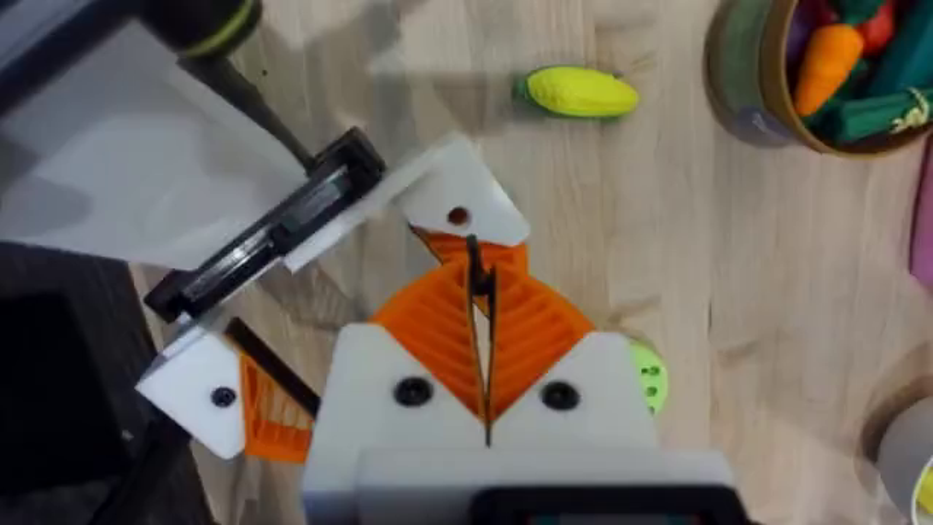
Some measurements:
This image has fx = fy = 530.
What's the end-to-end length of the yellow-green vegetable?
87 mm
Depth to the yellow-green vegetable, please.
364 mm
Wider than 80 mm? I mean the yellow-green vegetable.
no
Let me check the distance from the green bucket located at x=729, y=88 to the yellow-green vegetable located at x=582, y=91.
106 mm
